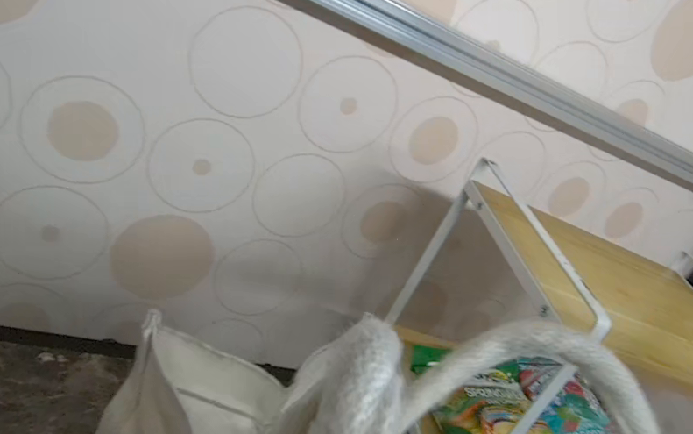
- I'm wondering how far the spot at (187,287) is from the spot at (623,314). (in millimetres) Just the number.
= 446
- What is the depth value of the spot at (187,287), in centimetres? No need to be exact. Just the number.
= 67
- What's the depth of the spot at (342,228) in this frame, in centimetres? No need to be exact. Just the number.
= 69
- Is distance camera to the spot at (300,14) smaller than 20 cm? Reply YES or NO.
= NO
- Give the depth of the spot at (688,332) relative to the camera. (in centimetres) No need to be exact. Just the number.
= 52
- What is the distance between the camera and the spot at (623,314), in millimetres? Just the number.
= 471
